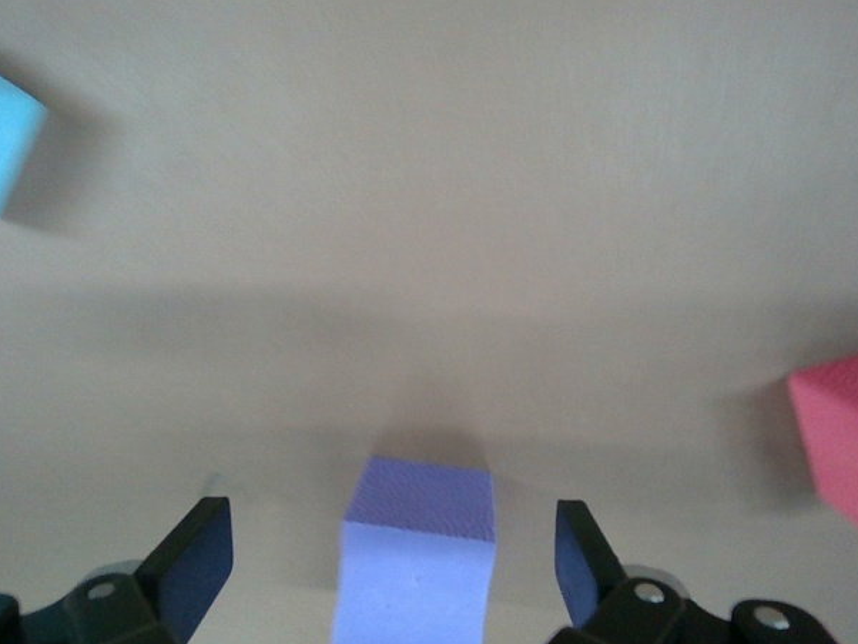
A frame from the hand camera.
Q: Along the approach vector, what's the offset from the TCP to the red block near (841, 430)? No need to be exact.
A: approximately 0.05 m
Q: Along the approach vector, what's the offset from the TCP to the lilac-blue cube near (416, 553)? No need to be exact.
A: approximately 0.04 m
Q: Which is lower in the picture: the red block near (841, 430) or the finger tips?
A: the finger tips
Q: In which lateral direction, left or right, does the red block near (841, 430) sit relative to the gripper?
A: right
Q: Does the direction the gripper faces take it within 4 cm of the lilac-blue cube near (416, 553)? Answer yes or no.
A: yes
